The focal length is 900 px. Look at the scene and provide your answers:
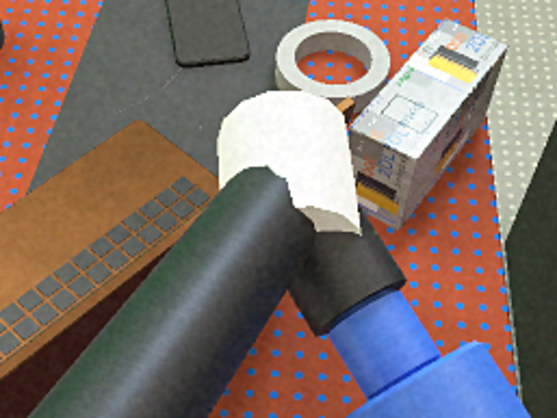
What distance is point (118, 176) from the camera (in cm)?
80.8

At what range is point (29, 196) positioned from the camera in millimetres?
790

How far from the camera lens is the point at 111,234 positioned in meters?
0.77

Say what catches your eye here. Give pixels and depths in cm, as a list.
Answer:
- box (423,120): 75.4 cm
- phone (204,14): 95.6 cm

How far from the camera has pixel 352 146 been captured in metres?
0.76

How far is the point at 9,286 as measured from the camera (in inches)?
28.69

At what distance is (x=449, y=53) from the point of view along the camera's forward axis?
0.81 meters
